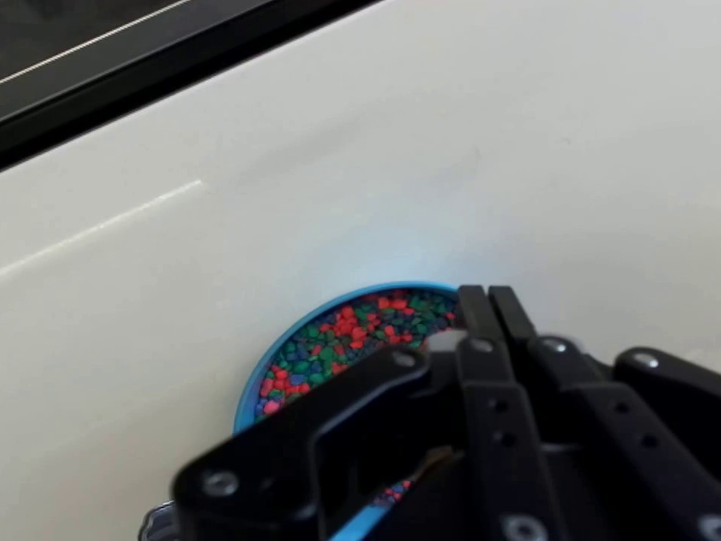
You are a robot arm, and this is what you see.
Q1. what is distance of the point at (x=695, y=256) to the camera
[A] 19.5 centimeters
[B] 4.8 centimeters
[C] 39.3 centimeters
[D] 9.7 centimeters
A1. [C]

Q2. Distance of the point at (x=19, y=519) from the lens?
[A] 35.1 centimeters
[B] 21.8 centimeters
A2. [A]

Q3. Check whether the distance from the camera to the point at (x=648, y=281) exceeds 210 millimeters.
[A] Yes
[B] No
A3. [A]

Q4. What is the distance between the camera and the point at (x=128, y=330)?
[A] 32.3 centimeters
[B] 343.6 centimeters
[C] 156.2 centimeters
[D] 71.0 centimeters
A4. [A]

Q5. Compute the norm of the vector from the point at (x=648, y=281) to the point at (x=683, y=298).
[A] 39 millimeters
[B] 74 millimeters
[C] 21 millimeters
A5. [A]

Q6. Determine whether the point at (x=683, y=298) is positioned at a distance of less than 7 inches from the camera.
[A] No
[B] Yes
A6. [A]

